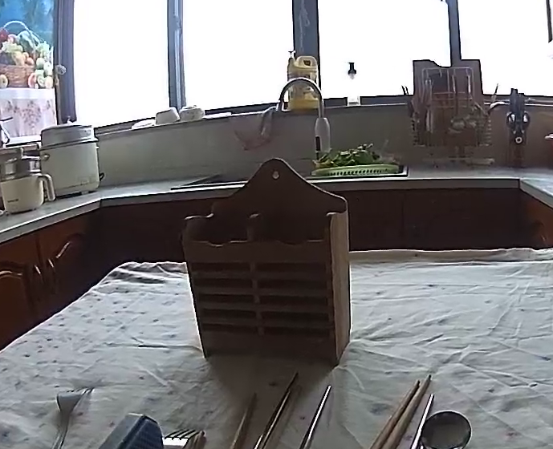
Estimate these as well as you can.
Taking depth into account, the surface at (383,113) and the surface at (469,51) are 54 cm apart.
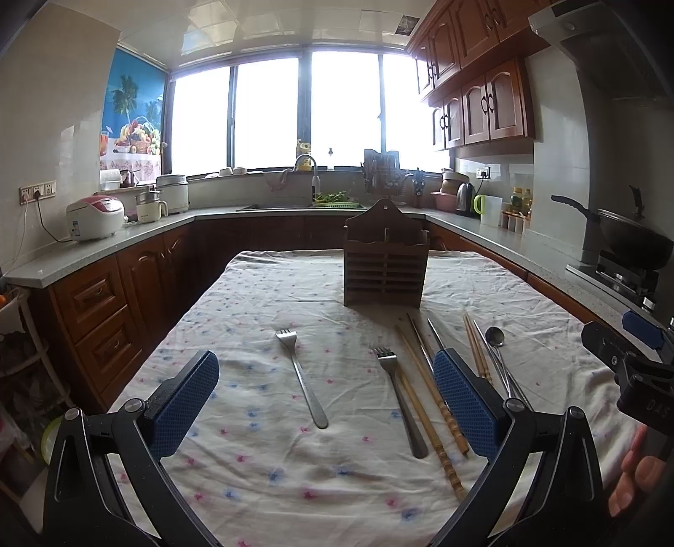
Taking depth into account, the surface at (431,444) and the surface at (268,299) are 37 cm apart.
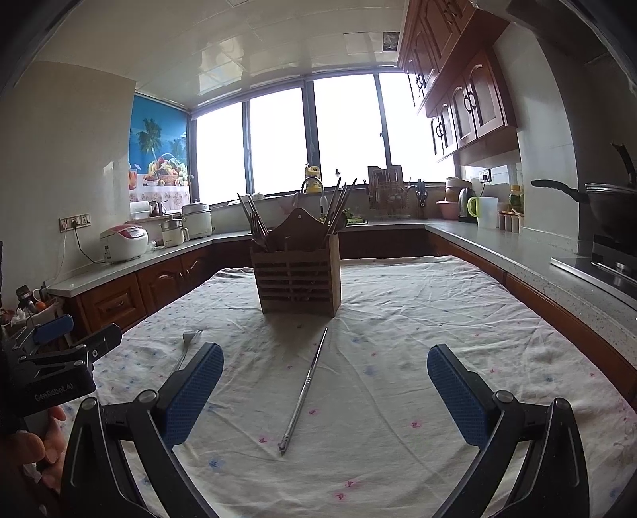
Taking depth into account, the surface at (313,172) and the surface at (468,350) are 196 cm apart.
